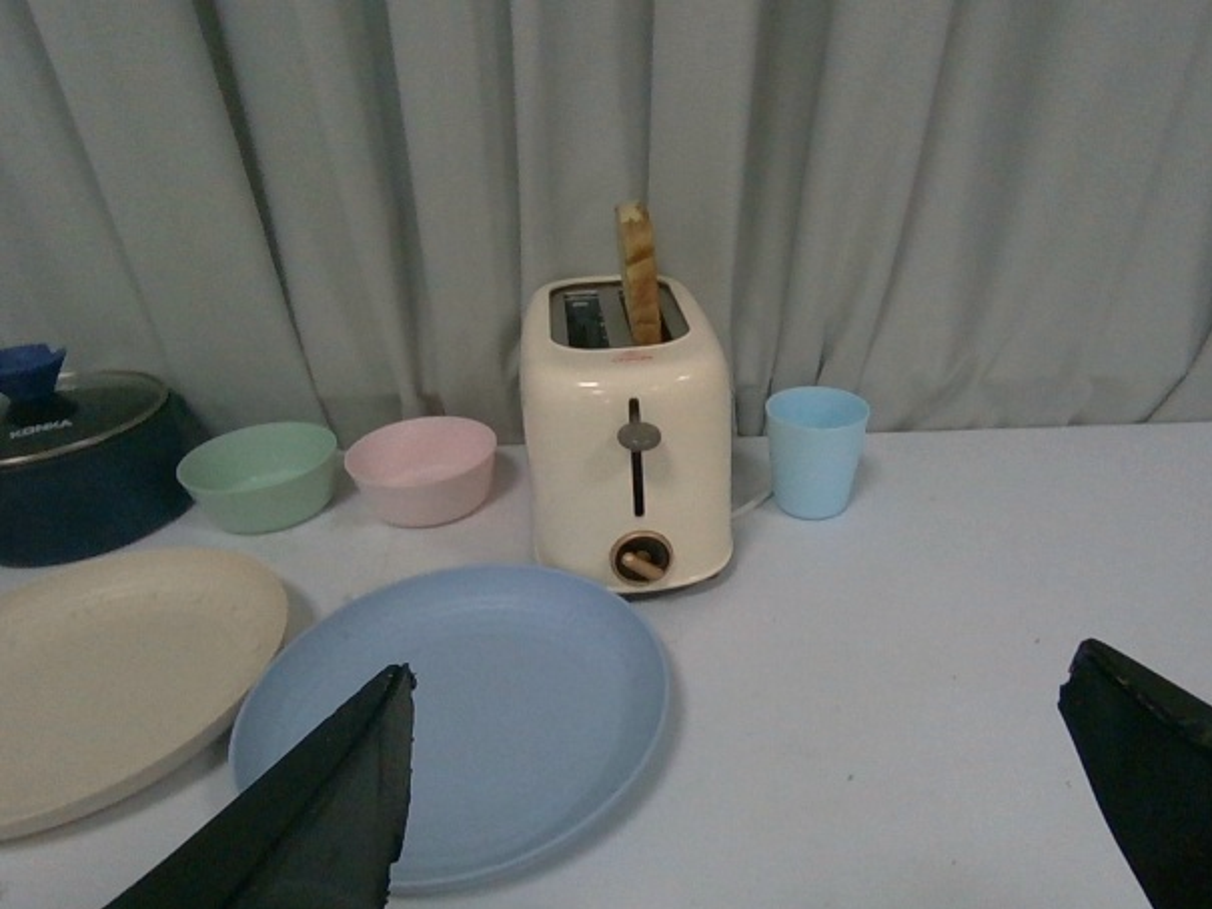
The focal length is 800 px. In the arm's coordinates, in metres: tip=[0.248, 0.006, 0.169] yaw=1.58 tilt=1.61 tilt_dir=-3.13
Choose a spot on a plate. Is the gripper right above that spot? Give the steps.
Plate: pixel (541, 675)
Where the gripper would land: below the image
Gap right in the image ~ -0.076 m
Gap up in the image ~ 0.287 m
Image right, in the arm's axes = (cos(yaw), sin(yaw)) = (cos(1.58), sin(1.58)) = (-0.009, 1.000)
Image up, in the arm's axes = (-sin(yaw), cos(yaw)) = (-1.000, -0.009)
Move = gap right * image right + gap up * image up = -0.076 * (-0.009, 1.000) + 0.287 * (-1.000, -0.009) = (-0.286, -0.079) m
New position = tip + move = (0.248, 0.006) + (-0.286, -0.079) = (-0.038, -0.073) m
Length of the move = sqrt((-0.286)**2 + (-0.079)**2) = 0.297 m
Lined up (within 0.02 m)? 0.297 >= 0.02, so no
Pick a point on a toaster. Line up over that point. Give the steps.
Toaster: pixel (630, 425)
Where the gripper would land: below the image
Gap right in the image ~ -0.021 m
Gap up in the image ~ 0.343 m
Image right, in the arm's axes = (cos(yaw), sin(yaw)) = (cos(1.58), sin(1.58)) = (-0.009, 1.000)
Image up, in the arm's axes = (-sin(yaw), cos(yaw)) = (-1.000, -0.009)
Move = gap right * image right + gap up * image up = -0.021 * (-0.009, 1.000) + 0.343 * (-1.000, -0.009) = (-0.343, -0.024) m
New position = tip + move = (0.248, 0.006) + (-0.343, -0.024) = (-0.095, -0.018) m
Length of the move = sqrt((-0.343)**2 + (-0.024)**2) = 0.344 m
Lined up already (within 0.02 m)? 0.344 >= 0.02, so no
